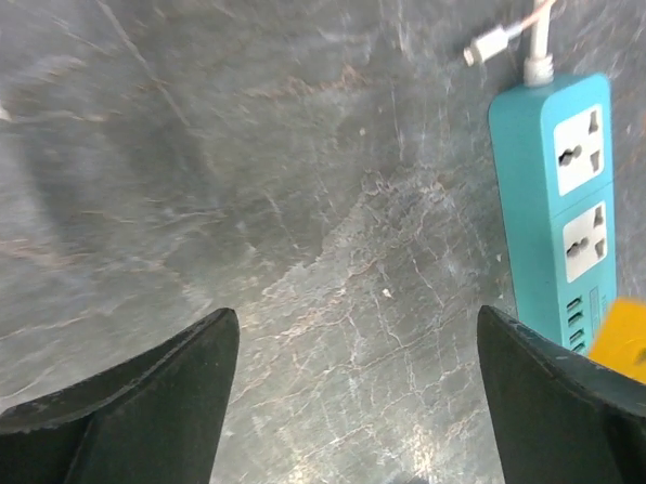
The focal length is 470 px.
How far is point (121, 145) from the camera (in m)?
0.15
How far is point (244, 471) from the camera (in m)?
0.21
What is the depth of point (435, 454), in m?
0.27
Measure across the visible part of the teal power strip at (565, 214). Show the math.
Real span ≈ 5.9 cm
Edge pixels: (503, 217), (614, 213)
Span in pixels = sqrt((614 - 503)^2 + (217 - 213)^2) = 111 px
